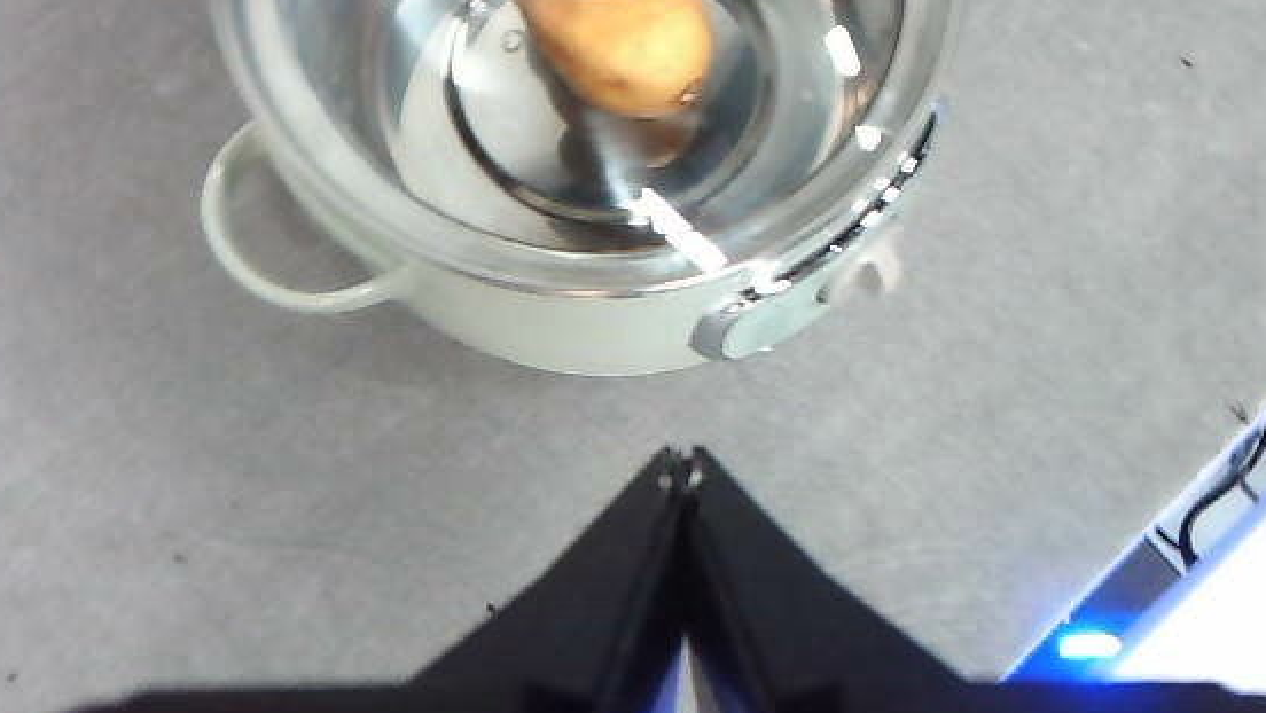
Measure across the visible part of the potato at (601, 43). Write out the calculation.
Real size ≈ 6.5 cm
Edges: (534, 41), (711, 48)
Size in the image = √((711 - 534)² + (48 - 41)²) = 177 px
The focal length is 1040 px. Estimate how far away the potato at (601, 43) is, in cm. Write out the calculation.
Distance = focal length × real size / size in the image = 1040 × 6.5 / 177 = 38.2 cm
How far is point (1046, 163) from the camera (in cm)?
47.0
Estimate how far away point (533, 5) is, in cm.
33.1
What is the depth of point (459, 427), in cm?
43.5
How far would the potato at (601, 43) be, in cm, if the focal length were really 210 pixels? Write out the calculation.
Distance = focal length × real size / size in the image = 210 × 6.5 / 177 = 7.7 cm
